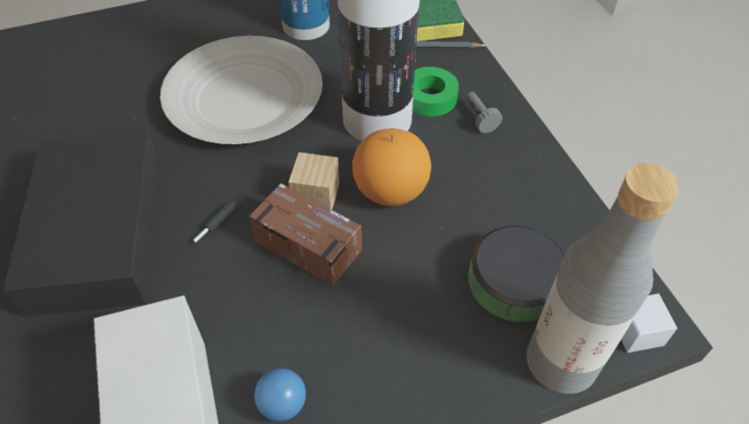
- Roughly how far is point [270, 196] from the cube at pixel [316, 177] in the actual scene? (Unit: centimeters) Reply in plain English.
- The 3D distance between point [270, 196] and the cube at pixel [316, 177] comes to 4.8 cm.
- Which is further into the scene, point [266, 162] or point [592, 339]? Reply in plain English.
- Between point [266, 162] and point [592, 339], the greater distance from the camera belongs to point [266, 162].
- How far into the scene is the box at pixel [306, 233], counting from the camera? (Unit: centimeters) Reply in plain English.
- The box at pixel [306, 233] lies at roughly 59.9 cm from the camera.
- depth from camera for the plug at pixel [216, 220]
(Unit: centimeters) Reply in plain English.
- Along the camera's viewing axis, the plug at pixel [216, 220] is 64.6 cm out.
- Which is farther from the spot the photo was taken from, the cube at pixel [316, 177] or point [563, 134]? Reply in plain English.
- Of the two, the cube at pixel [316, 177] and point [563, 134], the farther is point [563, 134].
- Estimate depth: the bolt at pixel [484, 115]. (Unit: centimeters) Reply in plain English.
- The z-distance from the camera to the bolt at pixel [484, 115] is 71.3 cm.
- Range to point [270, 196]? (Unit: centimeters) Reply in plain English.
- The range from the camera to point [270, 196] is 62.5 cm.
